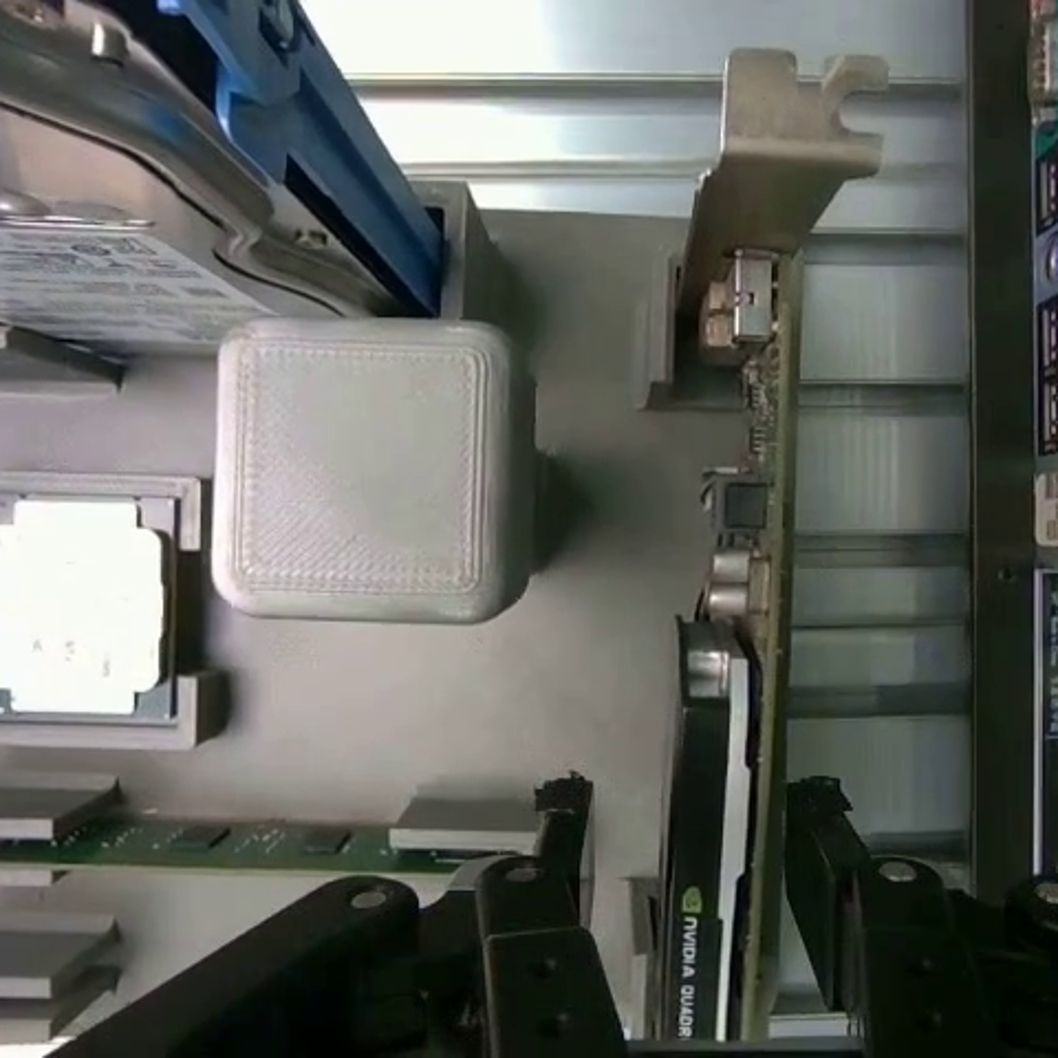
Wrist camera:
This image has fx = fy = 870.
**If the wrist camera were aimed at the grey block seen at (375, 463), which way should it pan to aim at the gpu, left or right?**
right

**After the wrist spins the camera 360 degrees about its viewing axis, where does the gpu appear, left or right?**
right

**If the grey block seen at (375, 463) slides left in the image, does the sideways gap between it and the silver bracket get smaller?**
no

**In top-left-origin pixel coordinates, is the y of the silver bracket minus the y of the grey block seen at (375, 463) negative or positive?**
negative

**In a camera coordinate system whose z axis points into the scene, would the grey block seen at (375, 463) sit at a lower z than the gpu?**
yes

